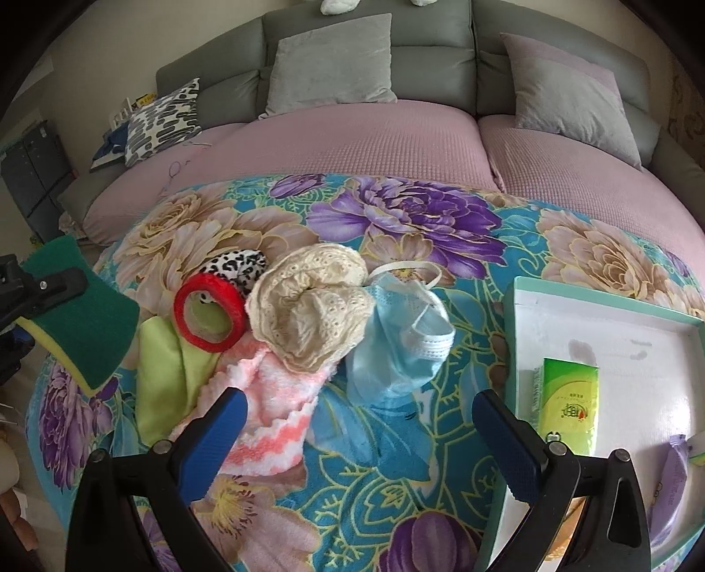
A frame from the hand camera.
Find how much deeper pixel x=284, y=467 is than pixel x=216, y=423 in this image. In inches, please. Return JSON.
=> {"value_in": 1.7}
Find how much deeper pixel x=230, y=180 is than pixel x=151, y=298 in this image. In inches, please. Return JSON.
=> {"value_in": 5.4}
Find how much deeper pixel x=333, y=176 is than pixel x=473, y=338 in this image. In inches, please. Return JSON.
=> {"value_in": 5.9}
Give the 3D distance separating pixel x=230, y=180 and pixel x=216, y=423. In inches, please. Return JSON.
=> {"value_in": 16.5}
Find the depth of pixel x=495, y=153. In inches, please. Return JSON.
=> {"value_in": 16.3}
In the actual world, pixel x=333, y=176 is how far from pixel x=151, y=298? In inches, please. Return JSON.
=> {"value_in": 10.7}
